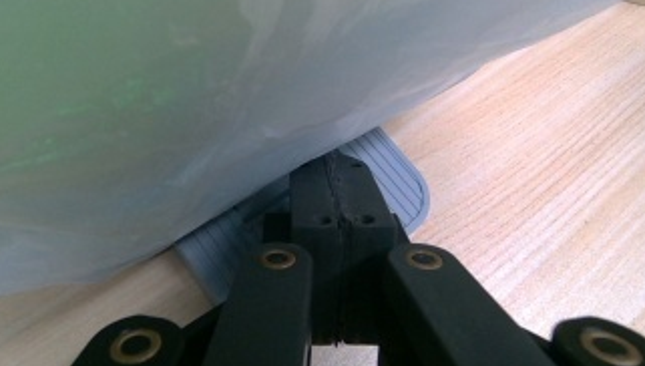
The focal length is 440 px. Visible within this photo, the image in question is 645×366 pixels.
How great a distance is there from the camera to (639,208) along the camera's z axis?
6.28 inches

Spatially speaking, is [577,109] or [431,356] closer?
[431,356]

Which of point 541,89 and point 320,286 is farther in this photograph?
point 541,89

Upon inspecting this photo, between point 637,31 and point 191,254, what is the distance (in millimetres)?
231

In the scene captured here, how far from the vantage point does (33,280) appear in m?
0.086

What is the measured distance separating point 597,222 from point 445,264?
0.108 meters

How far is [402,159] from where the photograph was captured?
130 mm

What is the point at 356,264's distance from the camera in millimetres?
80

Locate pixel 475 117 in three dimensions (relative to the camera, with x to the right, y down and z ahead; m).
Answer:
(0.056, -0.024, 0.165)

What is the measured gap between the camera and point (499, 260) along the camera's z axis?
13.7 cm

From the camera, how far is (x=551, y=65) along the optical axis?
0.189m

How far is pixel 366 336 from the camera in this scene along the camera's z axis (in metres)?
0.084

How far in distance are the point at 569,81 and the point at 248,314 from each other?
17.9 cm

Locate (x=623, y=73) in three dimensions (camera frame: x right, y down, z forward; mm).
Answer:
(130, -47, 196)

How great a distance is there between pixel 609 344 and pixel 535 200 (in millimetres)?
99

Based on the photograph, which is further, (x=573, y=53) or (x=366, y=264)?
(x=573, y=53)

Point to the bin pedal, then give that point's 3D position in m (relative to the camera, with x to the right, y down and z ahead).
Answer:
(390, 175), at (0.018, -0.002, 0.120)

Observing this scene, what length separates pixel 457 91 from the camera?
0.559 feet
